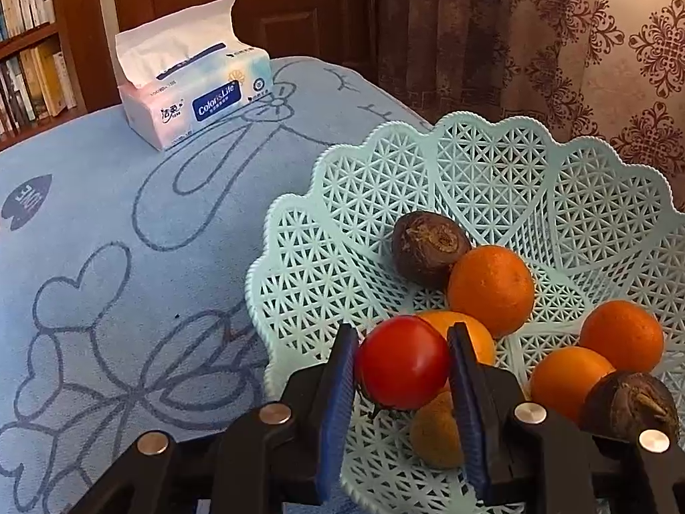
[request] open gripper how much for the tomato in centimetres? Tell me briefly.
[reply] I'd estimate 2.6 centimetres.
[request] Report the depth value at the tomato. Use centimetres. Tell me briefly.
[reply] Roughly 10.4 centimetres.
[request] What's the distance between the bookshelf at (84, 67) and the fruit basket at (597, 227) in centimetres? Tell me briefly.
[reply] Roughly 117.2 centimetres in a straight line.
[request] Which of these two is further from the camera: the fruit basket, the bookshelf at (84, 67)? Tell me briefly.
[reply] The farther one is the bookshelf.
